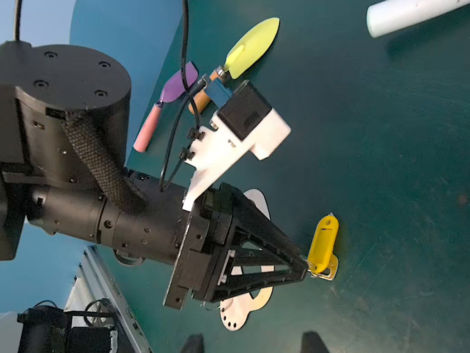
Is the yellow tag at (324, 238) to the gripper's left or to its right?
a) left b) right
b)
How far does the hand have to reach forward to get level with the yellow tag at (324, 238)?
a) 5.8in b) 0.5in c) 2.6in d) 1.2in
a)
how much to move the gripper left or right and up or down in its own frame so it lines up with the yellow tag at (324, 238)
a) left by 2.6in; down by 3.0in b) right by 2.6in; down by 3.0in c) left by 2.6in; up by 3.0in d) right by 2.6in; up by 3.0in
b)
